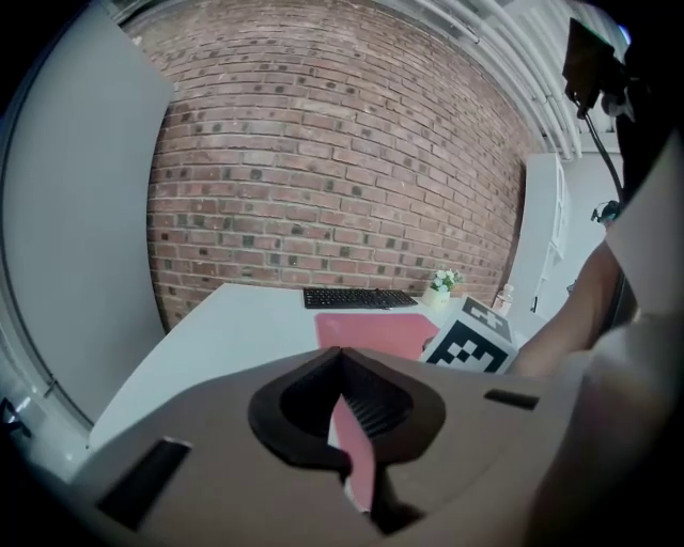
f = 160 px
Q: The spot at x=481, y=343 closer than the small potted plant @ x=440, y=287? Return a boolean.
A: True
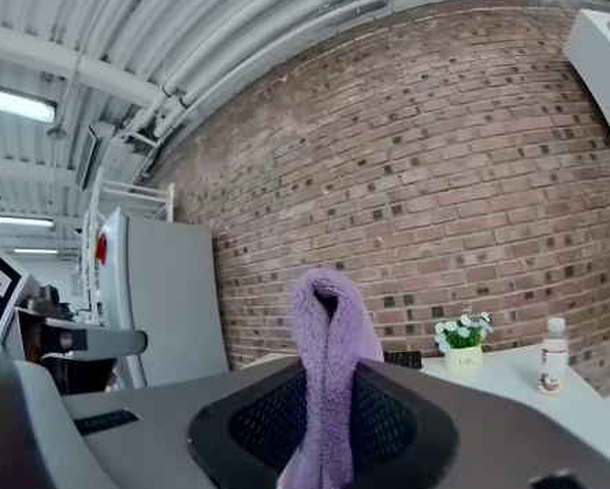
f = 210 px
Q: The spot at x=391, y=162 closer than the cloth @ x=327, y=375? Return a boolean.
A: False
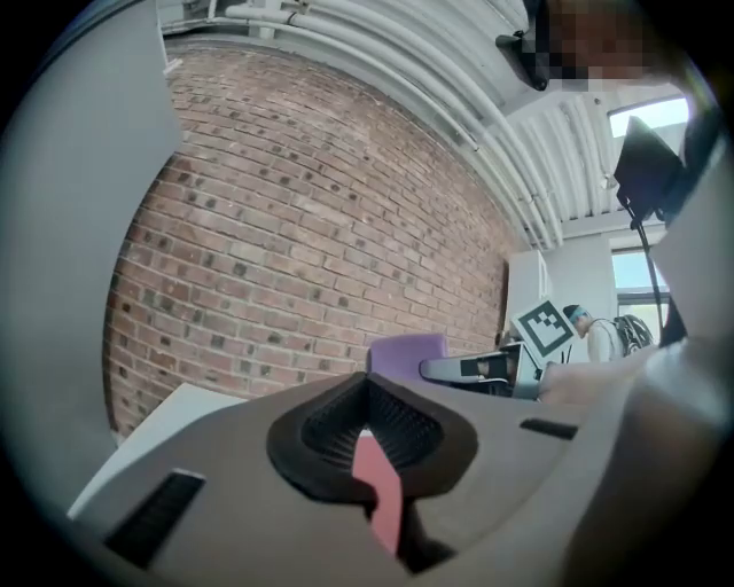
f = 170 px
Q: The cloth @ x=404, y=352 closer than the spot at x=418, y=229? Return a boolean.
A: True
